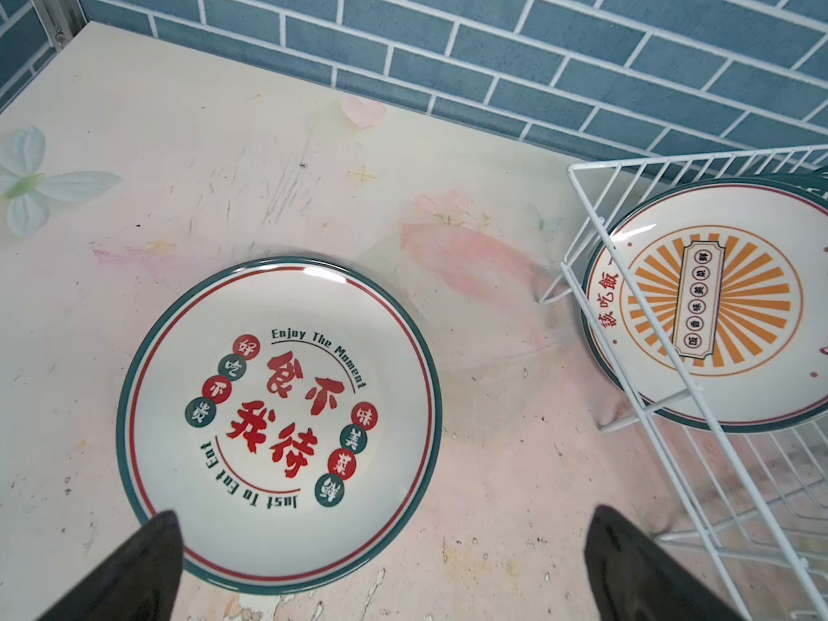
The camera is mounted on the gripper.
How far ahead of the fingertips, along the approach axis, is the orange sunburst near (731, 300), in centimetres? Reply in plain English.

The orange sunburst near (731, 300) lies ahead of the gripper tips, along the gripper axis, by 21.4cm.

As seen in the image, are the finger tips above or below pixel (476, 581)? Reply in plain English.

The finger tips appear above pixel (476, 581) in the image.

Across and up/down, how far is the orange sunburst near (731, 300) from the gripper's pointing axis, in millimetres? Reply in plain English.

To center the orange sunburst near (731, 300) on the tool axis, the gripper moves 273mm right and 62mm down.

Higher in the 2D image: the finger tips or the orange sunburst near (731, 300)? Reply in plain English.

The orange sunburst near (731, 300) is higher in the 2D image.

